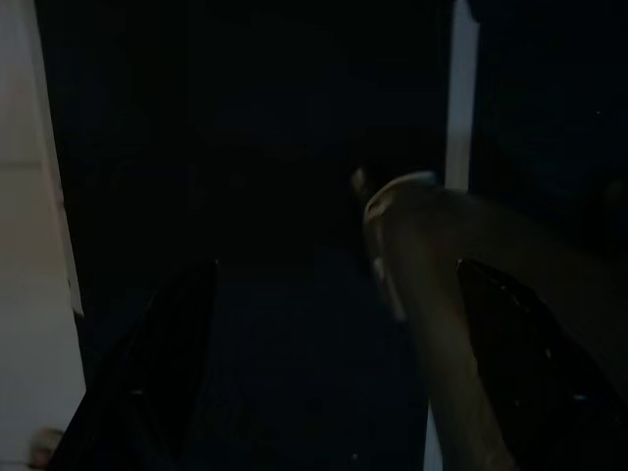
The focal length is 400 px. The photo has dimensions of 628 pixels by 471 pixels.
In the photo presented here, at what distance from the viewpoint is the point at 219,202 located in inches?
23.08

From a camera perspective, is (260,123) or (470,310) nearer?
(470,310)

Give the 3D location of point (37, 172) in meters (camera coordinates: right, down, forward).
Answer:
(-0.416, -0.085, 0.588)

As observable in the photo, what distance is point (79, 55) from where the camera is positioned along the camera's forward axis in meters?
0.567

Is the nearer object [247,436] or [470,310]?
[470,310]

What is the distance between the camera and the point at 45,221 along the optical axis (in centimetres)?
59.8

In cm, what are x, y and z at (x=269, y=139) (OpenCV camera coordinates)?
(-6.9, -12.8, 57.1)

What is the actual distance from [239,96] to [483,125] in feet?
1.133

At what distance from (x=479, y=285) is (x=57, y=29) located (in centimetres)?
68.5

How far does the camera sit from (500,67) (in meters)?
0.554

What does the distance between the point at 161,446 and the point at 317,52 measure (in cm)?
56.1

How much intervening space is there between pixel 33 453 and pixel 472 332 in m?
0.846

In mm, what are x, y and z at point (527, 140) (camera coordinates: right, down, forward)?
(298, -126, 566)

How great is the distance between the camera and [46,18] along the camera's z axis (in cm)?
56.0

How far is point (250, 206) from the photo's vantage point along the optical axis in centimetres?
58.4

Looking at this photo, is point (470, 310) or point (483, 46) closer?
point (470, 310)

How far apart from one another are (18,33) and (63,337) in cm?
45.0

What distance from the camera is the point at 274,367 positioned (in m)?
0.617

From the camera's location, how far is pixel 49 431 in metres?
0.660

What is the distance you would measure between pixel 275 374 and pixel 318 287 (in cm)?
15.6

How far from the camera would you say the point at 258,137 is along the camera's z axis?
571 millimetres
